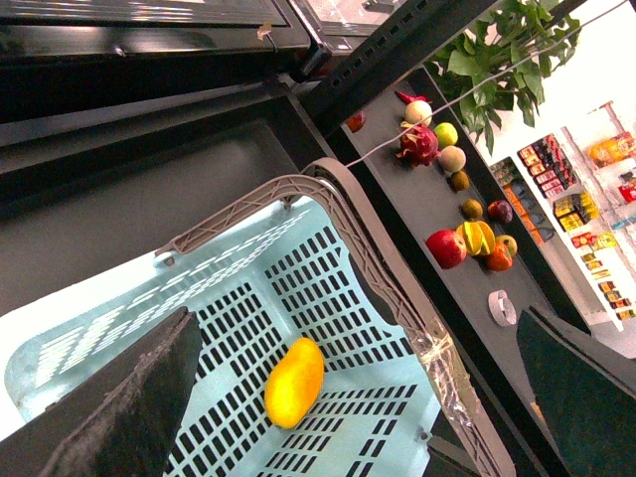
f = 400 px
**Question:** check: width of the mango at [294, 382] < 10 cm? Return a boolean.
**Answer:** True

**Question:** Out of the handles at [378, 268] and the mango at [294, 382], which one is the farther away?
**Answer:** The mango.

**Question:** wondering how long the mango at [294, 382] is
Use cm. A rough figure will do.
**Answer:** 11 cm.

